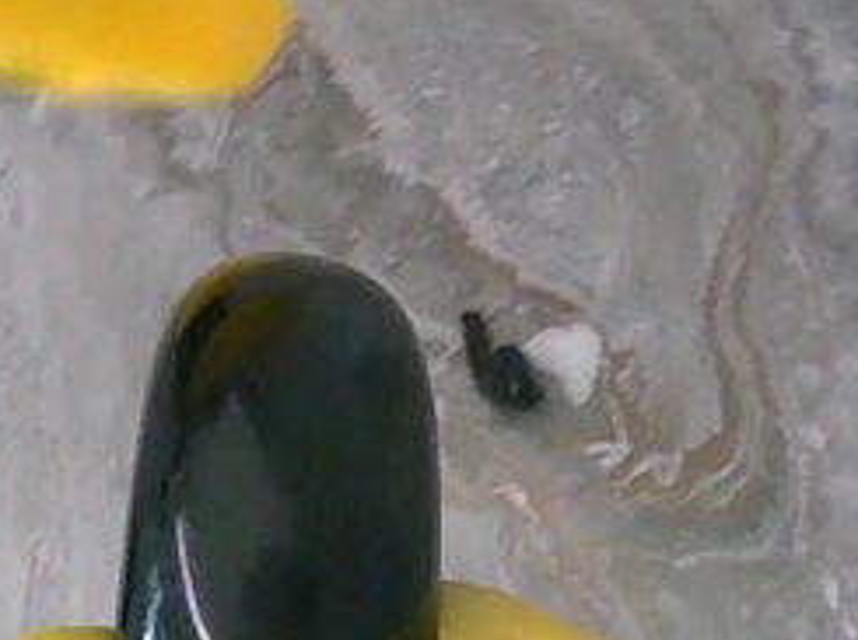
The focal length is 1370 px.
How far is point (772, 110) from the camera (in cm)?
34.9
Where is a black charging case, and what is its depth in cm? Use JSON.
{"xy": [267, 550], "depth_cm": 7.8}
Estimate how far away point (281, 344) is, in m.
0.087
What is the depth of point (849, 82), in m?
0.346
